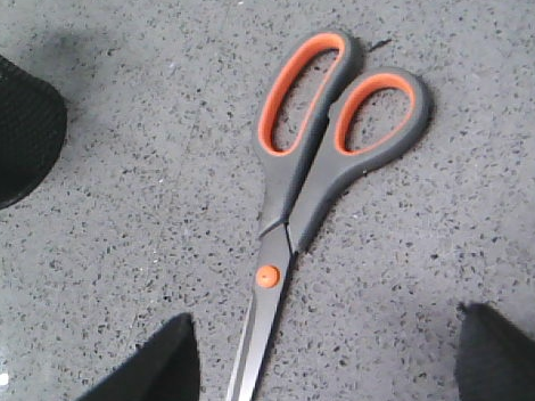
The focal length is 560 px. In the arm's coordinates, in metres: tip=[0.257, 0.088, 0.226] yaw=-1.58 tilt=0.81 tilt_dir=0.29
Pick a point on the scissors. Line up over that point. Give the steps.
Scissors: pixel (307, 174)
Spot straight below the gripper: (422, 388)
Gap right in the picture ≈ -0.040 m
Gap up in the picture ≈ 0.094 m
Picture right, in the arm's axes = (cos(yaw), sin(yaw)) = (cos(-1.58), sin(-1.58)) = (-0.009, -1.000)
Picture up, in the arm's axes = (-sin(yaw), cos(yaw)) = (1.000, -0.009)
Move = gap right × picture right + gap up × picture up = -0.040 × (-0.009, -1.000) + 0.094 × (1.000, -0.009) = (0.094, 0.039) m
New position = tip + move = (0.257, 0.088) + (0.094, 0.039) = (0.351, 0.127) m
Length of the move = √(0.094² + 0.039²) = 0.102 m
Already lined up (within 0.02 m)? 0.102 ≥ 0.02, so no
